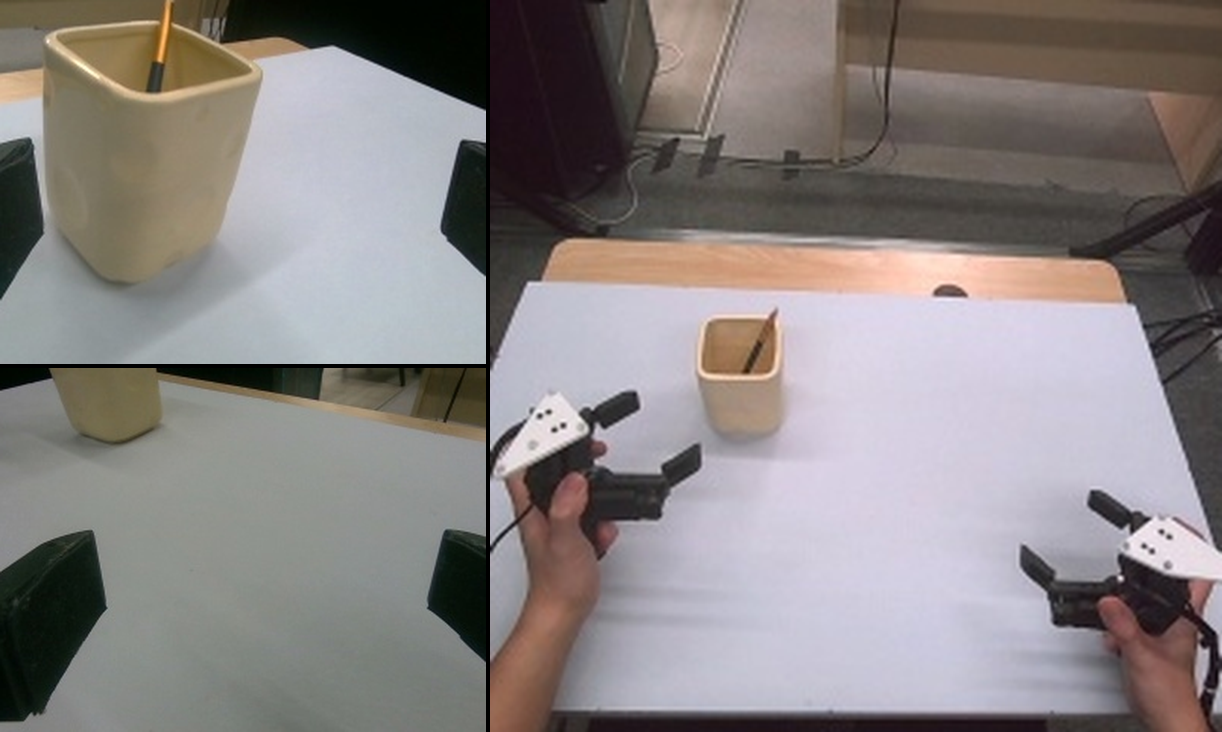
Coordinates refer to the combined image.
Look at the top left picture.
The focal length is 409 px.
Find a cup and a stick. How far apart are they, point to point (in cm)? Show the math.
Cup: pixel (147, 152), depth ≈ 16.4 cm
Stick: pixel (160, 40), depth ≈ 22.4 cm
Gap in the image plane ≈ 6.1 cm
Depth gap = 22.4 − 16.4 = 6.0 cm
Total distance = √(gap in the image plane² + depth gap²) = √(6.1² + 6.0²) = 8.6 cm
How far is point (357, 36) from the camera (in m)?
1.270
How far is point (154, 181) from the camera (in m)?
0.173
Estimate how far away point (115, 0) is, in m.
1.695
